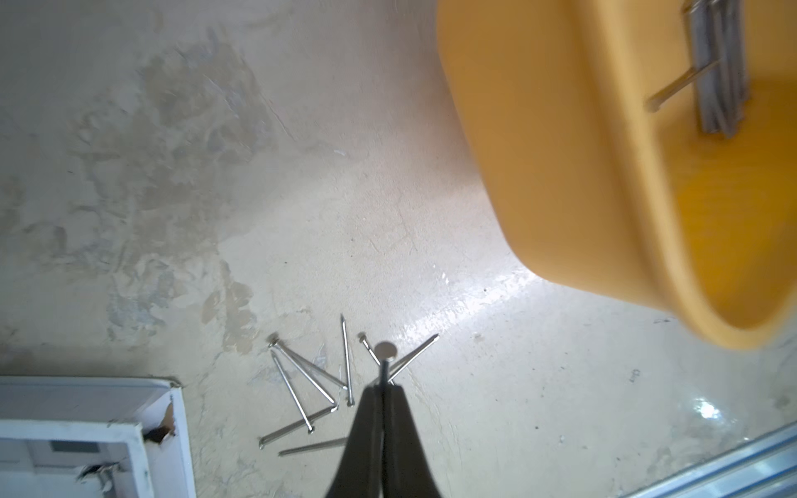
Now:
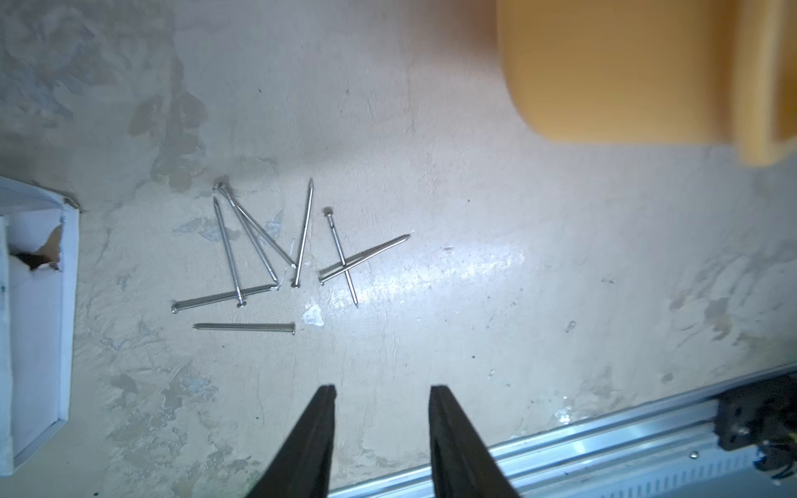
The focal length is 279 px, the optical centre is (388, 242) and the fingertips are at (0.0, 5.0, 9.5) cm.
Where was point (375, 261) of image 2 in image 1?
[414, 365]
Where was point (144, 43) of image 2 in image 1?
[199, 259]
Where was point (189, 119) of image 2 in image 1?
[240, 300]
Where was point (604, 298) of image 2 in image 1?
[663, 338]
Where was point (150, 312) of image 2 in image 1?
[244, 450]
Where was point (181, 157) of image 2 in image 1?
[241, 328]
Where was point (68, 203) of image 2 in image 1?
[173, 386]
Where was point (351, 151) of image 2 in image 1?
[368, 283]
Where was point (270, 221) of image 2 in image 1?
[318, 356]
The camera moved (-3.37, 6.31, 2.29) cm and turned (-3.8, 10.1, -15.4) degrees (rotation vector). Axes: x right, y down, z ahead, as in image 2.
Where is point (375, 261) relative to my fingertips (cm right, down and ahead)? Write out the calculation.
Same point in image 1: (414, 365)
Lens distortion: small, but non-square pixels can throw off triangulation
Depth ≈ 21.2 cm
Right of the camera = (x - centre x) × depth / focal length = (375 - 388) × 21.2 / 279 = -1.0 cm
Down from the camera = (y - centre y) × depth / focal length = (261 - 242) × 21.2 / 279 = 1.4 cm
From the fingertips = (right, down, depth) - fingertips = (-1.0, 1.4, 21.2) - (0.0, 5.0, 9.5) = (-1.0, -3.6, 11.7) cm
Is that point where the fingertips would close? no
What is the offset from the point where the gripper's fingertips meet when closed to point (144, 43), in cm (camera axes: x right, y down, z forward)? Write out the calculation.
Same point in image 1: (199, 259)
Lens distortion: small, but non-square pixels can throw off triangulation
Depth ≈ 16.1 cm
Right of the camera ≈ -14.1 cm
Down from the camera ≈ -10.8 cm
From the fingertips = (right, down, depth) - fingertips = (-14.1, -10.8, 16.1) - (0.0, 5.0, 9.5) = (-14.1, -15.8, 6.6) cm
Is that point where the fingertips would close? no
